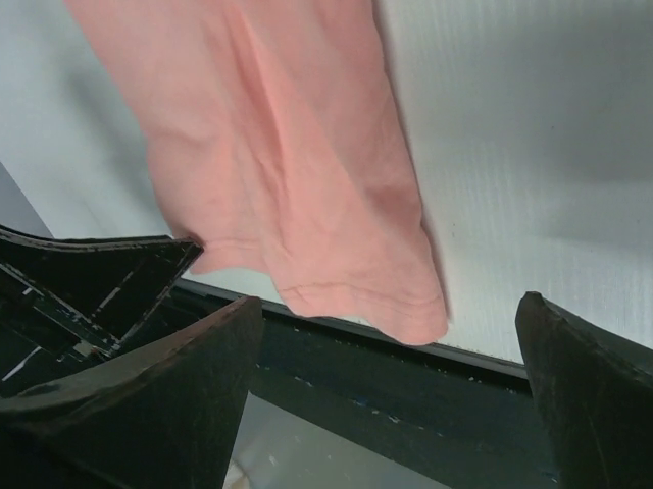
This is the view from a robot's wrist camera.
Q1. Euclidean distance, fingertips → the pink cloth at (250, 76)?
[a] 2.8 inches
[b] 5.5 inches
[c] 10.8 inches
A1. [b]

